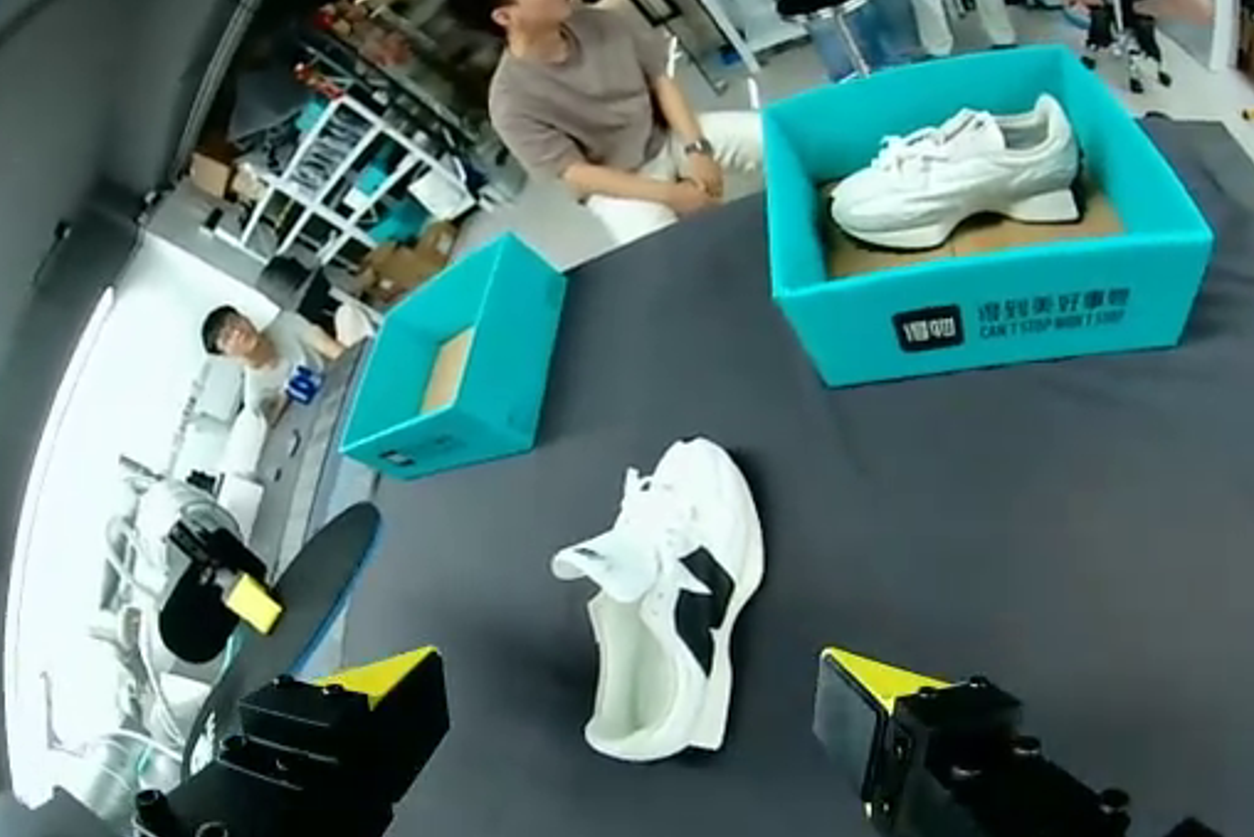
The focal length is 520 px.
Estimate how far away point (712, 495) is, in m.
0.445
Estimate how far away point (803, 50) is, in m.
1.917
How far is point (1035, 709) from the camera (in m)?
0.265
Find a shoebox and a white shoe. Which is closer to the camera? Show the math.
Shoebox: pixel (477, 344), depth ≈ 62.5 cm
White shoe: pixel (680, 564), depth ≈ 40.8 cm
Depths: 40.8 < 62.5
Closer to the camera: white shoe
